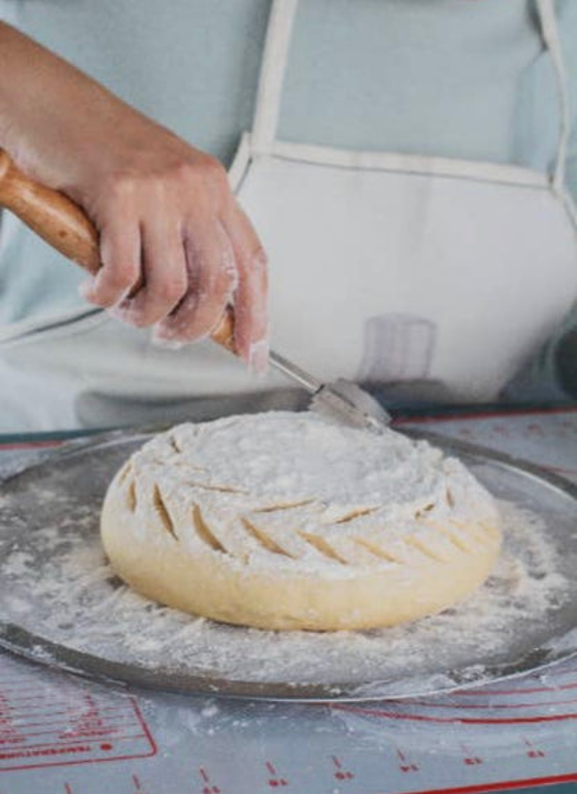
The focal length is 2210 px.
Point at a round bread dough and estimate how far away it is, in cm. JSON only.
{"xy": [298, 524], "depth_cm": 99.8}
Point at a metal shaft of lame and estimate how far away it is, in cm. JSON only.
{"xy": [296, 372], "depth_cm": 108.3}
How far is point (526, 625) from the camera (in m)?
1.001
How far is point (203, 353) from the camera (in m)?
1.275
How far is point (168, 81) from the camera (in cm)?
123.2
